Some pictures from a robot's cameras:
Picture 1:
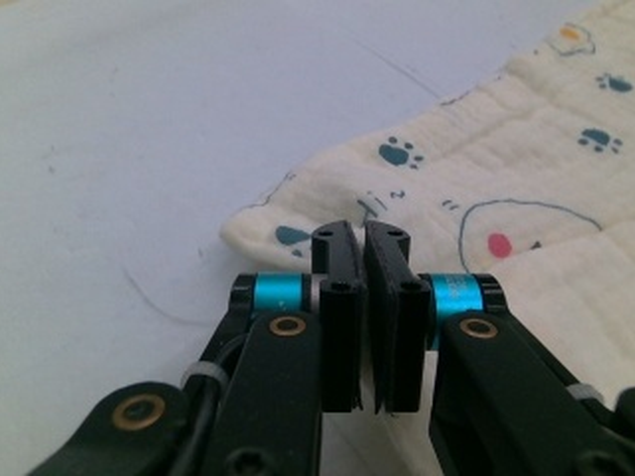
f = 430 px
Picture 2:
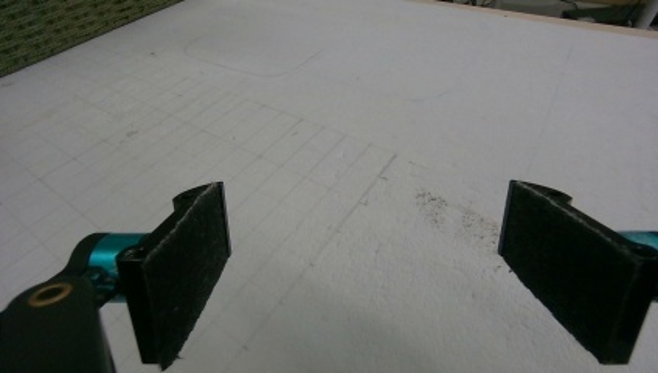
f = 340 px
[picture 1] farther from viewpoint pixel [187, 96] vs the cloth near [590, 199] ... Pixel [187, 96].
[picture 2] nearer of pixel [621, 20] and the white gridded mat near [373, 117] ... The white gridded mat near [373, 117].
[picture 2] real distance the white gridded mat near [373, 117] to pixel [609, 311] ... 0.202m.
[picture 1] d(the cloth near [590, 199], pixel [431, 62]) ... 0.096m.
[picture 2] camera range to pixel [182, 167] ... 0.226m.
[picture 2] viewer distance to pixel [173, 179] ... 0.219m.
